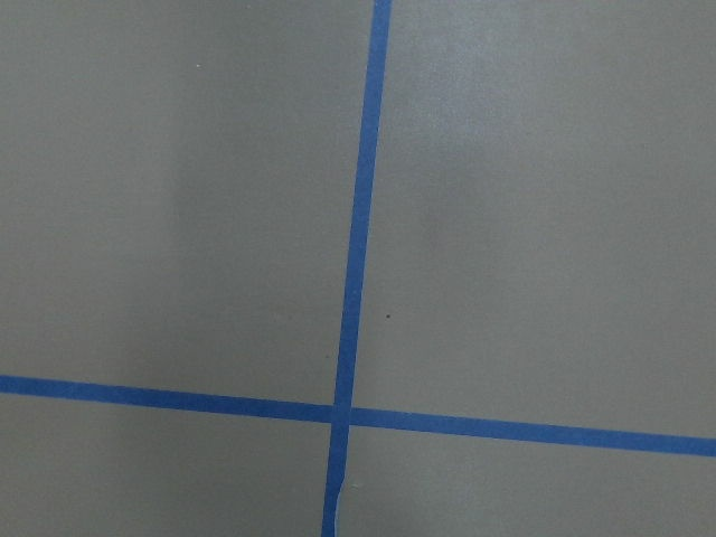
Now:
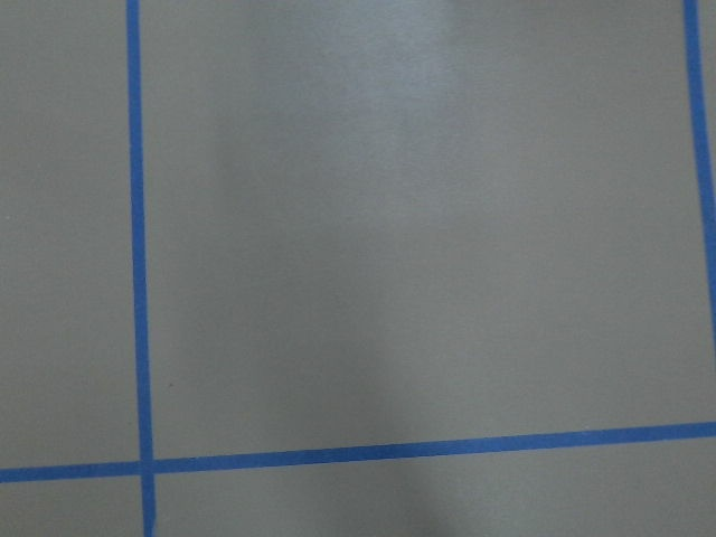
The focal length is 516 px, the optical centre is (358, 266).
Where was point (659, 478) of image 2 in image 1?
out of view
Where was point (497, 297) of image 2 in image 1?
out of view
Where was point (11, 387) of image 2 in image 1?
[177, 289]
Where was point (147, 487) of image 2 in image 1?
[337, 439]
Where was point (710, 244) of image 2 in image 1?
out of view
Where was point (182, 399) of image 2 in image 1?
[400, 338]
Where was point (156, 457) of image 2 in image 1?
[353, 404]
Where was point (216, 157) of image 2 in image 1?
[487, 42]
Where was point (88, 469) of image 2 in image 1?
[265, 406]
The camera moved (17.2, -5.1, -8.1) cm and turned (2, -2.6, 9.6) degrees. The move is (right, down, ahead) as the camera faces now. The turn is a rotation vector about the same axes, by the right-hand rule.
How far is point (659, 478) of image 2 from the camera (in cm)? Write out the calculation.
In image 1: out of view, so can't triangulate
Depth ≈ 34.9 cm
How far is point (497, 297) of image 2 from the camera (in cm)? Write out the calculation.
In image 1: out of view, so can't triangulate
Depth ≈ 36.3 cm
